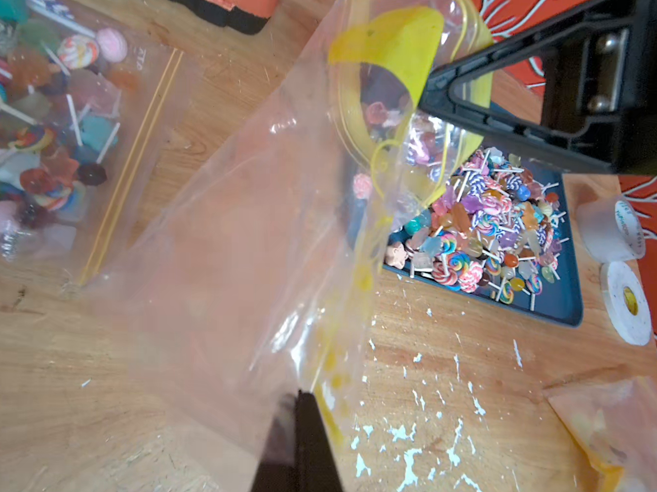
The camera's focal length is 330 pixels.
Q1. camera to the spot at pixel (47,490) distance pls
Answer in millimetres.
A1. 167 millimetres

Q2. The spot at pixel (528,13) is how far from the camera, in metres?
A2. 0.507 metres

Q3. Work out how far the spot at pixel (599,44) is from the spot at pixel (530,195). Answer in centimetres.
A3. 37.1 centimetres

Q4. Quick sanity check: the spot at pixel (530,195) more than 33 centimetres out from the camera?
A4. yes

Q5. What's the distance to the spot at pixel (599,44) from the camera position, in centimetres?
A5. 13.5 centimetres

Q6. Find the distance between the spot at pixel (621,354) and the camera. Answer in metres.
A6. 0.544 metres

